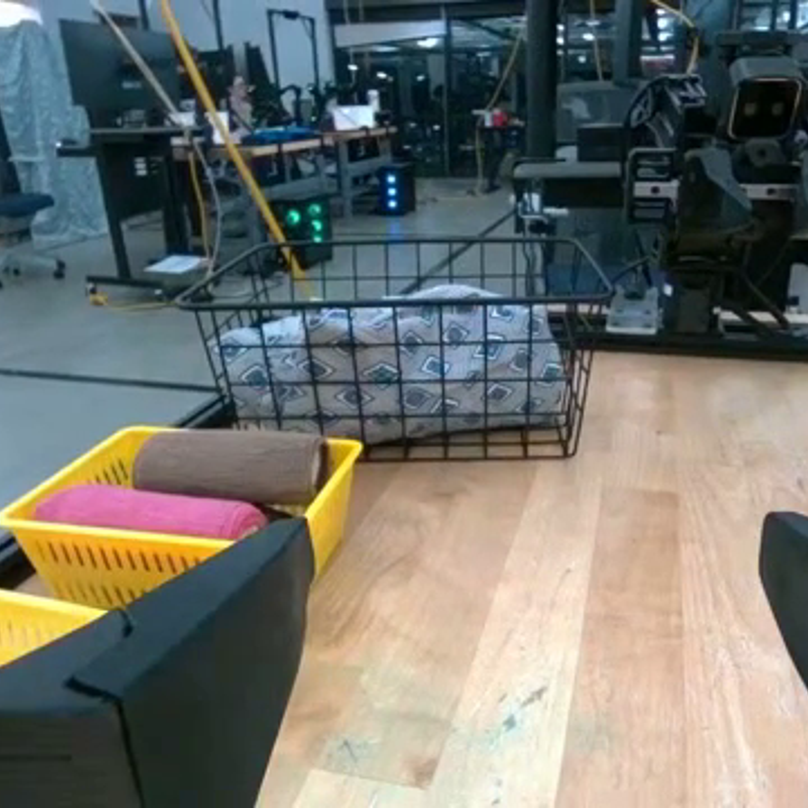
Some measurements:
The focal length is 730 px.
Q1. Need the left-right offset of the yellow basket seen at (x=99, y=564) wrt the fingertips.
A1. Just about 0.183 metres to the left.

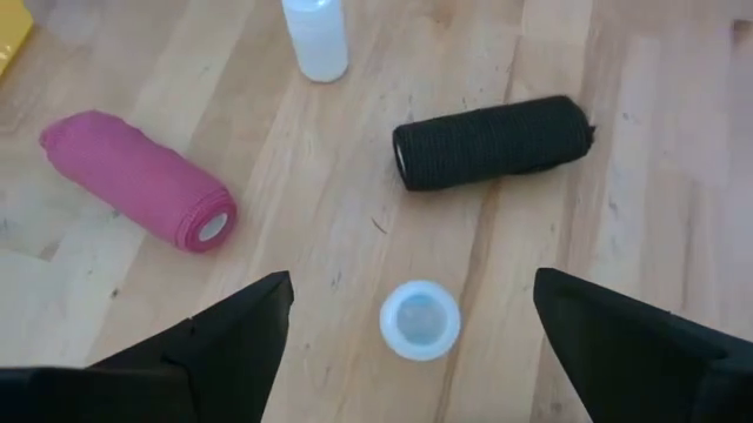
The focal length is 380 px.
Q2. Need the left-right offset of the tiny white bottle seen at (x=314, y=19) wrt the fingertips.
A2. Just about 0.045 metres to the left.

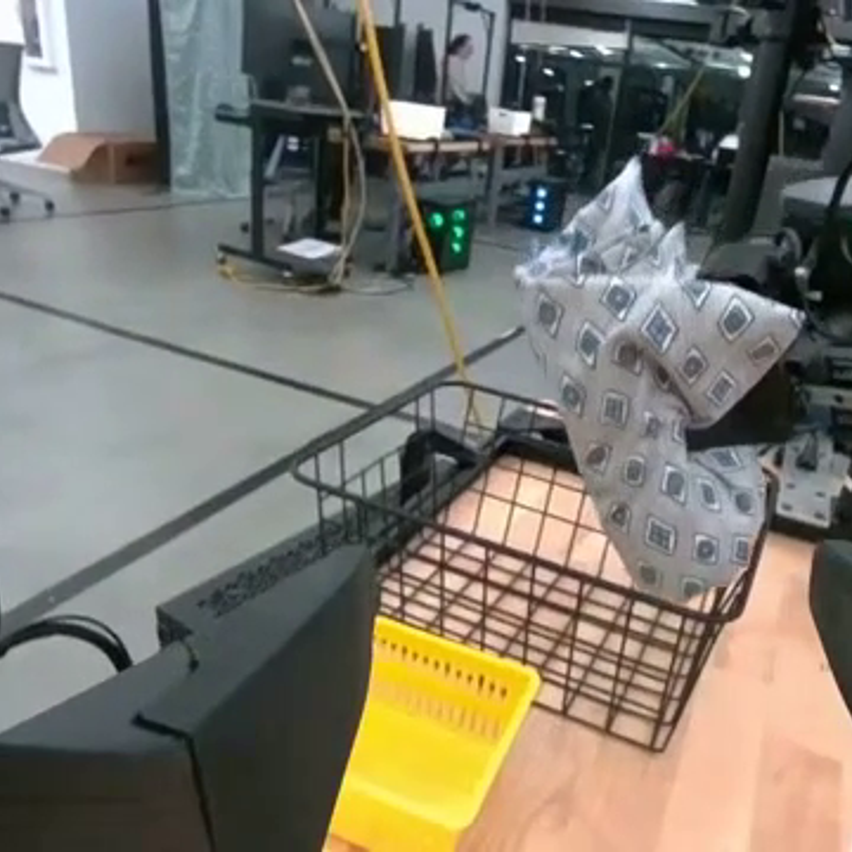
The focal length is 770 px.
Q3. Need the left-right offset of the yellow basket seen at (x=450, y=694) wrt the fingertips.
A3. Just about 0.055 metres to the left.

